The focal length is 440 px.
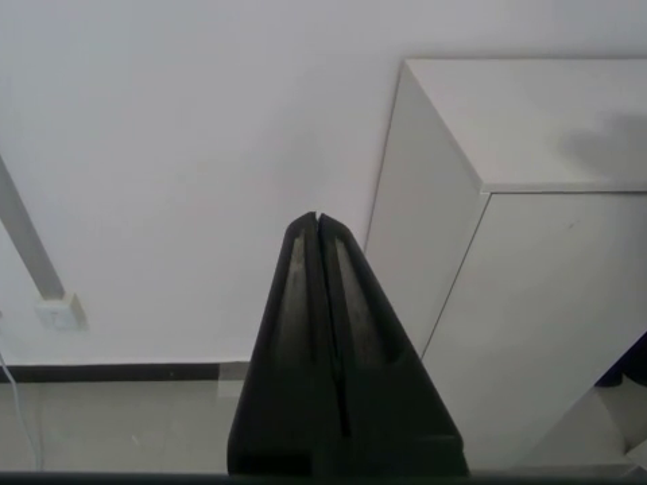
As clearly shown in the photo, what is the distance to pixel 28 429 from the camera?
0.799 metres

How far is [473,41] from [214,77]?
0.306m

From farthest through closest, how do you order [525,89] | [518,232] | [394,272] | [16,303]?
1. [16,303]
2. [394,272]
3. [525,89]
4. [518,232]

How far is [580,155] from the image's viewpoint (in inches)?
14.51

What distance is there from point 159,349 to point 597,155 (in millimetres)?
765

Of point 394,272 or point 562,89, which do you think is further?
point 394,272

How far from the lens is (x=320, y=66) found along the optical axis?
0.518 m

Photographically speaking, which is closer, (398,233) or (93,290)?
(398,233)

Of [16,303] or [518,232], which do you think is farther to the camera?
[16,303]

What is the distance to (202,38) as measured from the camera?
477 mm

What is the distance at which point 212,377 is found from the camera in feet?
2.972

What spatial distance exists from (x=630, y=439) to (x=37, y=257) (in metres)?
1.027

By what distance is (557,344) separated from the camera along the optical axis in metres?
0.497

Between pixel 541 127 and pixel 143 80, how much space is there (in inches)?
16.46

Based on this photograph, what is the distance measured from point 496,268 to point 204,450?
691mm

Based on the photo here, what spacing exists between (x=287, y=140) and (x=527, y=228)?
32.0cm

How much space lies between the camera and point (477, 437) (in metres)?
0.677

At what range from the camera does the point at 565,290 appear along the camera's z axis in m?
0.429

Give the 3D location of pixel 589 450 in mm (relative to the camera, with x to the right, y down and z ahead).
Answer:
(476, 375, 826)

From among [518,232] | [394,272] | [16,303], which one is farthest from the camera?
[16,303]

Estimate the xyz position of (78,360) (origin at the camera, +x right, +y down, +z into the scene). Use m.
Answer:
(-0.487, 0.235, 0.825)

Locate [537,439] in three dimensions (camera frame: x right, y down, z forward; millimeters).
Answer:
(334, 312, 717)

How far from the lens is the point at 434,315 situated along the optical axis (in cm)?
43.5
